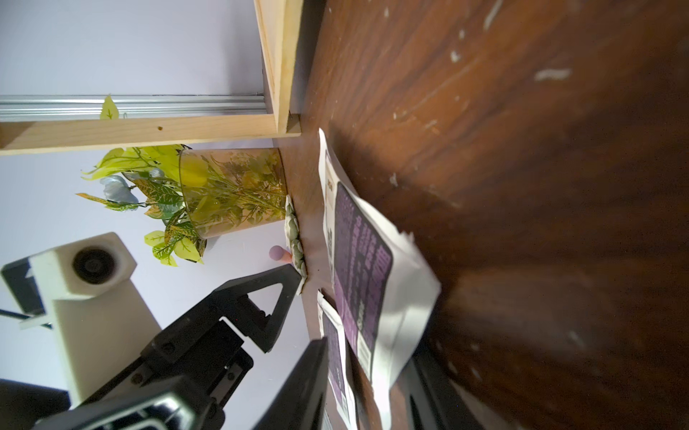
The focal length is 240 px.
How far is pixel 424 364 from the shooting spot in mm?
76

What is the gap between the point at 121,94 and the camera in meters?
0.583

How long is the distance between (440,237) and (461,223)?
0.010 m

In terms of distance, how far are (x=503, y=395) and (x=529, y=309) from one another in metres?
0.027

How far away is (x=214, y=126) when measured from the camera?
218mm

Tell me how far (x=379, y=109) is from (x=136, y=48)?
0.672 meters

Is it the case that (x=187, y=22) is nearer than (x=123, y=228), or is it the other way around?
(x=187, y=22)

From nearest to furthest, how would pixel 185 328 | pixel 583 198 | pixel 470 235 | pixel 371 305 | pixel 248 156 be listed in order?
pixel 583 198, pixel 470 235, pixel 371 305, pixel 185 328, pixel 248 156

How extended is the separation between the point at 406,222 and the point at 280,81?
136 mm

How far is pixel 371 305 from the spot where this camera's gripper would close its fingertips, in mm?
19

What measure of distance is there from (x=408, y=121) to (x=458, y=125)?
0.071ft

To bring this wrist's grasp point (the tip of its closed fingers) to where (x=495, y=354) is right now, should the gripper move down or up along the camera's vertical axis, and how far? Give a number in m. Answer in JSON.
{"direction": "up", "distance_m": 0.018}

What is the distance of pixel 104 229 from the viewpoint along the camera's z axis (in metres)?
0.547

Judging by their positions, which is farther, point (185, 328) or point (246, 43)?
point (246, 43)

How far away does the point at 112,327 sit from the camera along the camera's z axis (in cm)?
14.9

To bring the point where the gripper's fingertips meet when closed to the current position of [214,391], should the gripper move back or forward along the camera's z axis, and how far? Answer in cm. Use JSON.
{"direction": "forward", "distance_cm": 7.4}

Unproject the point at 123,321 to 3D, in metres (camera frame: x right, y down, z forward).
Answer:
(-0.149, 0.063, 0.156)

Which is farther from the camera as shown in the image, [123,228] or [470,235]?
[123,228]

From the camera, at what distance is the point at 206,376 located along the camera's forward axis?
0.553ft

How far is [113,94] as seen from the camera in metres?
0.579

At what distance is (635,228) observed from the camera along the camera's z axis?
3.4 cm

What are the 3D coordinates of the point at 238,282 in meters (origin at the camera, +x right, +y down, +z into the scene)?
(-0.093, 0.050, 0.196)

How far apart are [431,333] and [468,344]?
0.018 meters

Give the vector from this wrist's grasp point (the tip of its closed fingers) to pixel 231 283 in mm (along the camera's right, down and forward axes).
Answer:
(-101, 1, 104)

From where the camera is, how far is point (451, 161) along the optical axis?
65 millimetres

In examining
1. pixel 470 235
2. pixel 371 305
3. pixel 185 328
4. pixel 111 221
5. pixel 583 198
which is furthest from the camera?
pixel 111 221

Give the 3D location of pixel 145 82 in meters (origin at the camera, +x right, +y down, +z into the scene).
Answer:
(-0.498, -0.298, 0.575)
